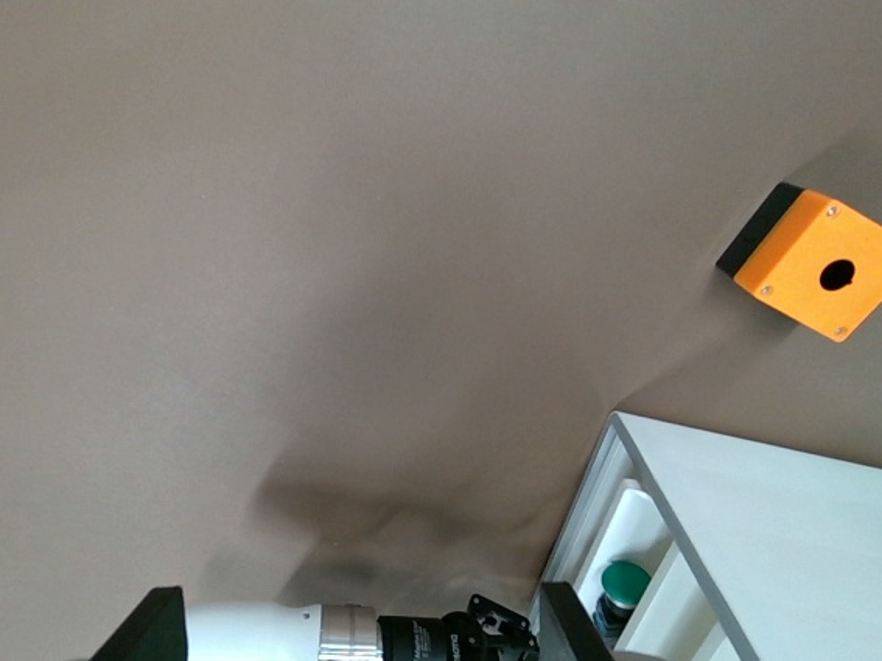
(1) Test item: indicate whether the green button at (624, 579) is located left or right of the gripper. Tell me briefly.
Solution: Right, that's it.
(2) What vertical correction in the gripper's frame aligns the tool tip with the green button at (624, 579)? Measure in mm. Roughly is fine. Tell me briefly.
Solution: You'd move 138 mm down.
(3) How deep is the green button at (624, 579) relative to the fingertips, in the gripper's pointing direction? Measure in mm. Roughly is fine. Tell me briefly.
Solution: 297 mm more.
